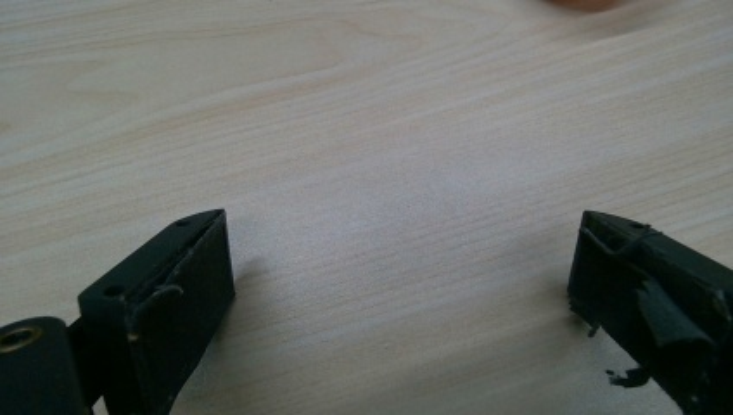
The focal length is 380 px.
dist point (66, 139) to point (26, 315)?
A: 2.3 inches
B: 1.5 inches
A: 2.3 inches
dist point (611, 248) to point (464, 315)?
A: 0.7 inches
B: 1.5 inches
B: 1.5 inches
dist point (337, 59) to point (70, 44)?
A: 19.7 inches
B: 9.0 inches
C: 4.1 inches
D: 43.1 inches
C: 4.1 inches
